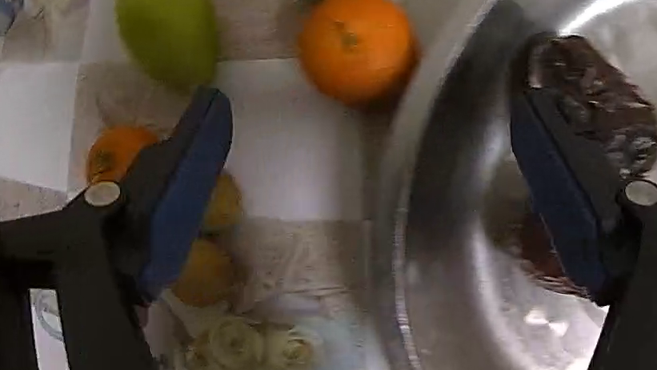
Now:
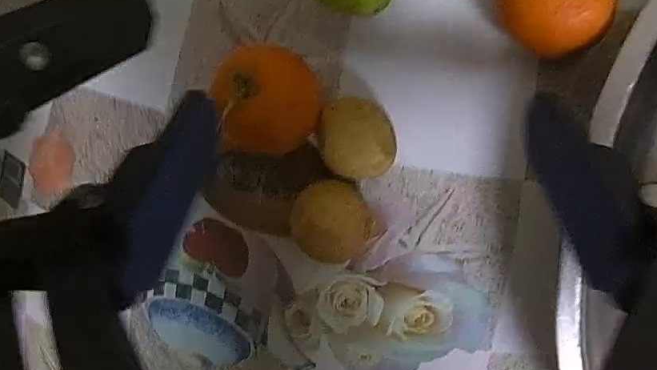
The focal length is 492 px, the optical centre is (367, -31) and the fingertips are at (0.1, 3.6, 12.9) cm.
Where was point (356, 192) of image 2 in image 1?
[213, 243]
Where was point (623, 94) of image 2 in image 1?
[413, 139]
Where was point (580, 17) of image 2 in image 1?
[370, 68]
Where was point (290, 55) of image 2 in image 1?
[146, 131]
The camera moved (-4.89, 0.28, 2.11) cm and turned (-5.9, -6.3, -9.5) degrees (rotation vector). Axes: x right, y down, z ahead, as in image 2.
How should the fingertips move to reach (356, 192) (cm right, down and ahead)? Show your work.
In image 1: (213, 243)
Lens distortion: too large to triangulate
Depth by eye ~ 14.5 cm
Right of the camera ~ -0.4 cm
Down from the camera ~ 7.1 cm
Offset = (right, down, depth) - fingertips = (-0.4, 7.1, 14.5) - (0.1, 3.6, 12.9) = (-0.5, 3.5, 1.6) cm
Would the fingertips close on that exact spot? no
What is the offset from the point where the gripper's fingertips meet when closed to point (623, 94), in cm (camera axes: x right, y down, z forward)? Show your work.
In image 1: (413, 139)
Lens distortion: too large to triangulate
Depth by eye ~ 11.9 cm
Right of the camera ~ 7.1 cm
Down from the camera ~ 3.4 cm
Offset = (right, down, depth) - fingertips = (7.1, 3.4, 11.9) - (0.1, 3.6, 12.9) = (7.0, -0.2, -1.0) cm
Would the fingertips close on that exact spot? no
